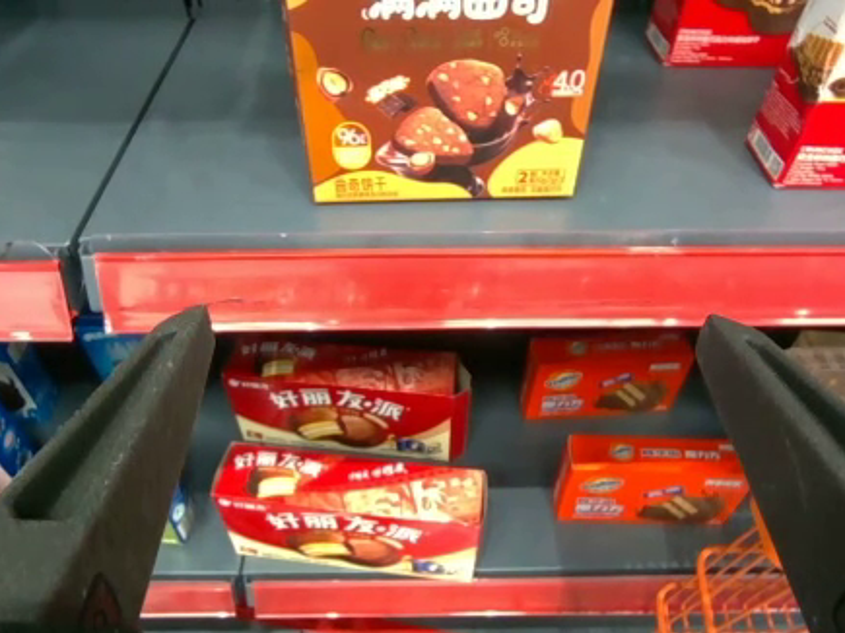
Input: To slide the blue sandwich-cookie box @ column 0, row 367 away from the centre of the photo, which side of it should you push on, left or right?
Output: right
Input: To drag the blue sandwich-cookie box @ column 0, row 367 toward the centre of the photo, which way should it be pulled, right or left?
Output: right
